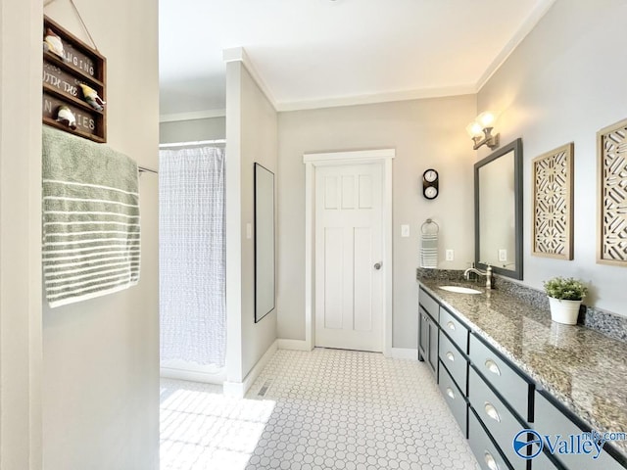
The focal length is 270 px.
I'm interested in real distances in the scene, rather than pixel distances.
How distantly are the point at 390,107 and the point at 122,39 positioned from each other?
2.23 m

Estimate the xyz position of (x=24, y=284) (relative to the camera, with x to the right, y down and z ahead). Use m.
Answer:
(-0.52, 0.09, 0.49)

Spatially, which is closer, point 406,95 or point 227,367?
point 227,367

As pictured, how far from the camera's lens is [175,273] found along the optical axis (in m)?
2.21

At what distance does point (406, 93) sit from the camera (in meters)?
2.57

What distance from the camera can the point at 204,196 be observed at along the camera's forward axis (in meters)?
2.16

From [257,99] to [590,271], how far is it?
249cm

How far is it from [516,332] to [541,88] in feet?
4.77

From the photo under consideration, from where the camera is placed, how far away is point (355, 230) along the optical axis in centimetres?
282

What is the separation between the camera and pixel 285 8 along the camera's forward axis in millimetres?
1654

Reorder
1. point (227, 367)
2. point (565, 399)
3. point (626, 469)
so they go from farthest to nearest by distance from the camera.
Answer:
point (227, 367), point (565, 399), point (626, 469)

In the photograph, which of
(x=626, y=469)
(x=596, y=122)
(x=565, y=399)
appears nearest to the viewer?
(x=626, y=469)

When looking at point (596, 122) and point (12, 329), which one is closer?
point (12, 329)

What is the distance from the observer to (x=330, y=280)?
2.87 meters

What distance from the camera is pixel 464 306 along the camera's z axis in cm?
163

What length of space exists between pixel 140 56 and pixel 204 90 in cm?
162

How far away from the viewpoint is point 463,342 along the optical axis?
152cm

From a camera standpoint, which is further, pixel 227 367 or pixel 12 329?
pixel 227 367

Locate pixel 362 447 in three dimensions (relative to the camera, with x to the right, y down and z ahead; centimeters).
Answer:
(28, 122, 156)

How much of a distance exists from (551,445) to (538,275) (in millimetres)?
1096

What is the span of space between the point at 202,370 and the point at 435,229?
94.2 inches

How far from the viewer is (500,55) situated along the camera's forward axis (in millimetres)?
2043

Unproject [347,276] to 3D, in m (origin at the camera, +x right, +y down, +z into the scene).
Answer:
(0.35, 0.43, 2.84)
